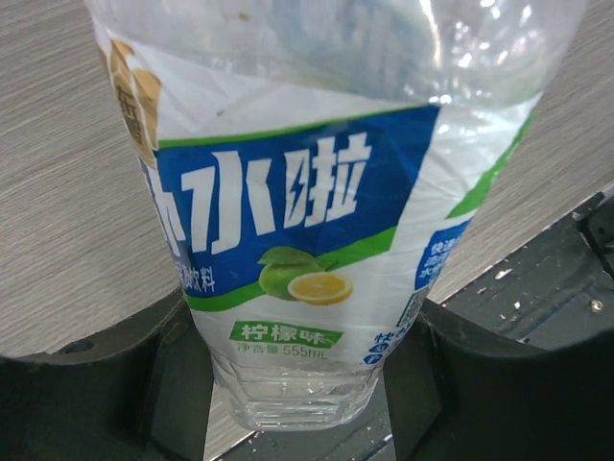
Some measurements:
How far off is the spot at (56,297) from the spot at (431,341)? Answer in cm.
24.9 centimeters

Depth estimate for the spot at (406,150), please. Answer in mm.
55 millimeters

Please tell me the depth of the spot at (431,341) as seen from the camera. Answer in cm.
8.2 centimeters

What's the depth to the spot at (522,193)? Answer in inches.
12.8 inches

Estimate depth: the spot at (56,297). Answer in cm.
24.2 centimeters

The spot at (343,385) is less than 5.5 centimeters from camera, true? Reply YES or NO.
NO

